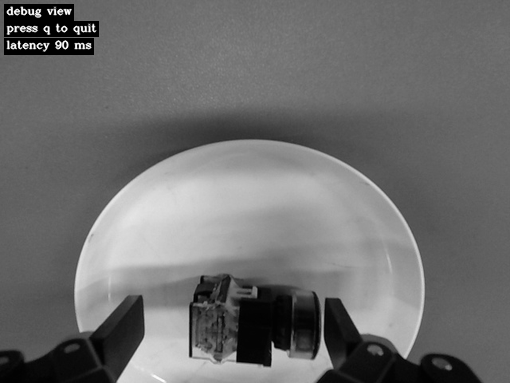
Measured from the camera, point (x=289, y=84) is 6.0 inches away.
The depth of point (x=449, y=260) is 7.1 inches.
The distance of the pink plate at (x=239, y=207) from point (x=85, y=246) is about 3.1 inches.
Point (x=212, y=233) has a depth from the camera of 6.7 inches.
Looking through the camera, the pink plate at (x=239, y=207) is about 6.5 inches away.
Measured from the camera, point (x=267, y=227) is 6.7 inches away.
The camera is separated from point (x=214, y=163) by 6.1 inches.
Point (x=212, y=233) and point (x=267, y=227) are 1.2 inches apart.
